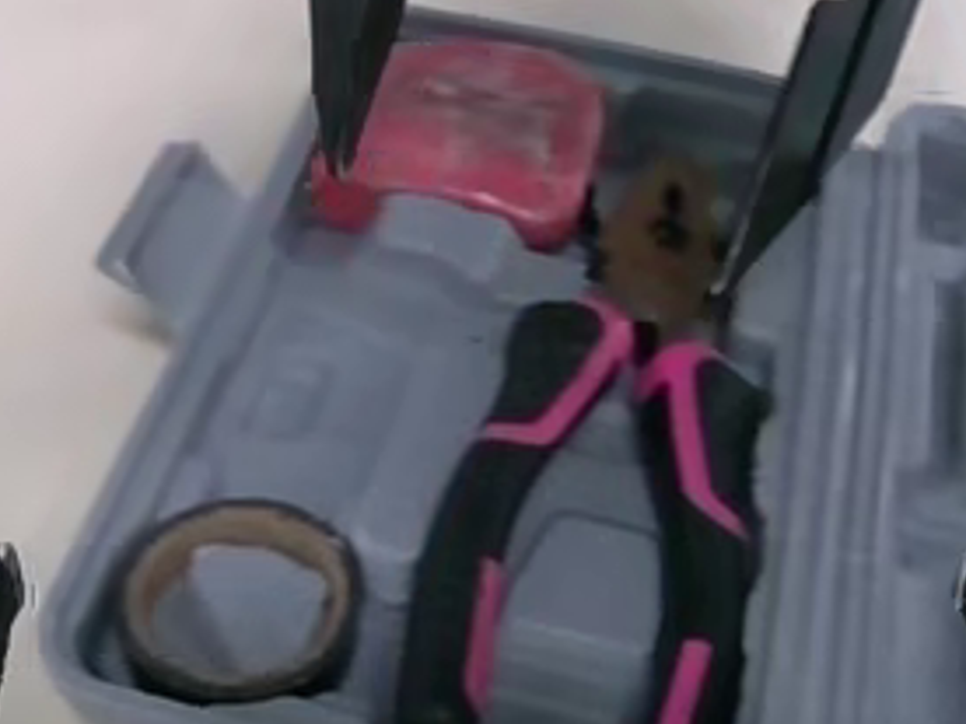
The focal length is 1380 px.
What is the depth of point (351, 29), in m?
0.24
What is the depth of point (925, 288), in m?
0.28
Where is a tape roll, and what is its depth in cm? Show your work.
Location: (239, 522)
Opposite edges: (120, 603), (358, 603)
Apparent size = 358 − 120 = 238 px
Real size ≈ 4.1 cm
Depth = focal length × real size / apparent size = 1380 × 4.1 / 238 = 23.8 cm
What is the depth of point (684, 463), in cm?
25.1
